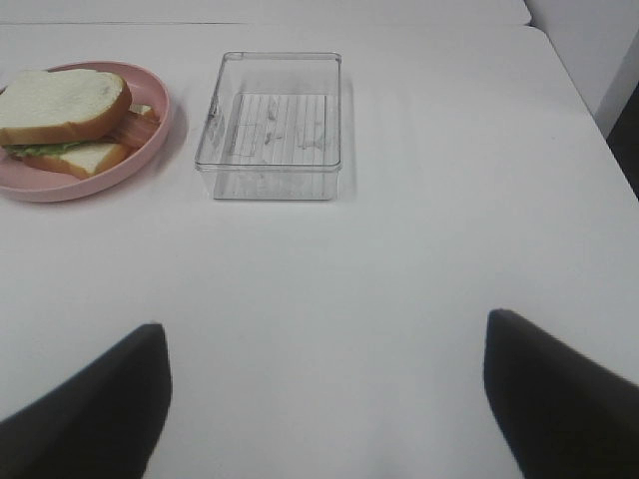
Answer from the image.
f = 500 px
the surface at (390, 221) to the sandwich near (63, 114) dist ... 32.7 cm.
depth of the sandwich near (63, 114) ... 48.0 cm.
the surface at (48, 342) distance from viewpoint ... 38.7 cm.
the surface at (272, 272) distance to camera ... 42.6 cm.
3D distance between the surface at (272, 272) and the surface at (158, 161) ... 19.0 cm.
